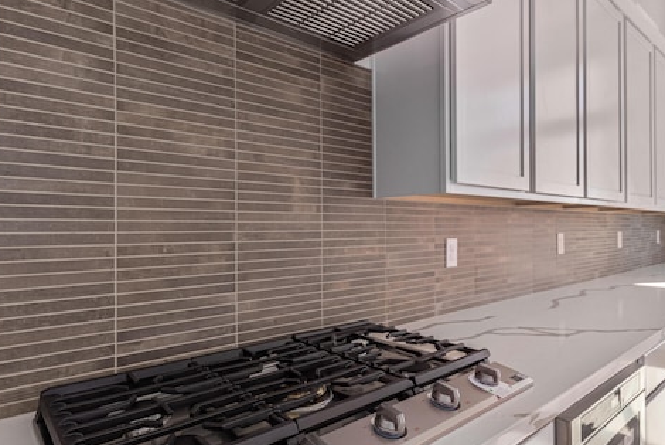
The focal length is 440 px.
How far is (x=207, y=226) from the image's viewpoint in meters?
1.03

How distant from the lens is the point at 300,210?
1.22 meters

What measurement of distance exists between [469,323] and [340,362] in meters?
0.72

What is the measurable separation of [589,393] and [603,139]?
128cm

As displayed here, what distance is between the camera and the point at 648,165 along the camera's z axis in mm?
2447

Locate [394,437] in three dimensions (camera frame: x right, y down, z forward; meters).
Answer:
(0.09, 0.32, 0.66)

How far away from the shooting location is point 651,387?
54.9 inches

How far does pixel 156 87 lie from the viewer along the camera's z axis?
0.95m

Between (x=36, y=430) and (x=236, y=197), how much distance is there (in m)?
0.60

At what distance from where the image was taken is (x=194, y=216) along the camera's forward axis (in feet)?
3.30

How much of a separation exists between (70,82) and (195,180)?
305 millimetres

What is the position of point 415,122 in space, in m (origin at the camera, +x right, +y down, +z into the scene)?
(0.23, -0.28, 1.25)

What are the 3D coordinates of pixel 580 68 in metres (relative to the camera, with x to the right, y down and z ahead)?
(0.95, -0.59, 1.74)

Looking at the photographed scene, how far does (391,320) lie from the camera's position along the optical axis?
145 centimetres

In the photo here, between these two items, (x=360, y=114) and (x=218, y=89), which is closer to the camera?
(x=218, y=89)

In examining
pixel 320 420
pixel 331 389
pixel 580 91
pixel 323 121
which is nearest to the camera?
pixel 320 420

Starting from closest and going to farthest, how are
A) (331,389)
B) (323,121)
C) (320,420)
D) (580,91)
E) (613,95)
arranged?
(320,420), (331,389), (323,121), (580,91), (613,95)

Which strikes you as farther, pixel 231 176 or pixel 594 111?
pixel 594 111

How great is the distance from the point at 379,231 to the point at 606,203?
1171 millimetres

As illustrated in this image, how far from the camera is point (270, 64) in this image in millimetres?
1147

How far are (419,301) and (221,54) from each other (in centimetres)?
101

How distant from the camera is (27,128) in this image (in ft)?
2.60

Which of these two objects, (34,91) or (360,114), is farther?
(360,114)
